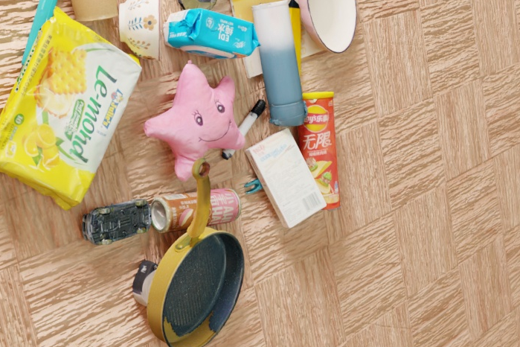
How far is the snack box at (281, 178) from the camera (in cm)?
119.6
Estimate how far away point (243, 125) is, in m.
1.17
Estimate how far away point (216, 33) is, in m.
1.06
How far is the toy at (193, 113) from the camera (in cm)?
108.0
